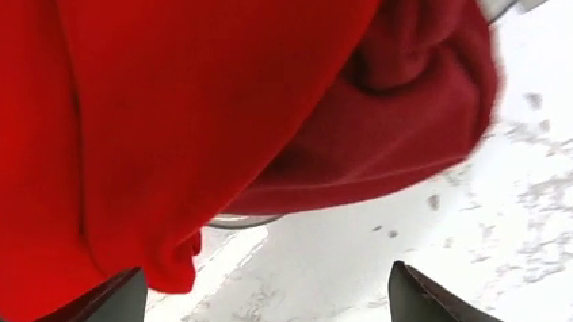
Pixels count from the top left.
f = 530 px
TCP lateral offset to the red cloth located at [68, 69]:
Left 50 mm
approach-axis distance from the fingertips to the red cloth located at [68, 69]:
33 mm
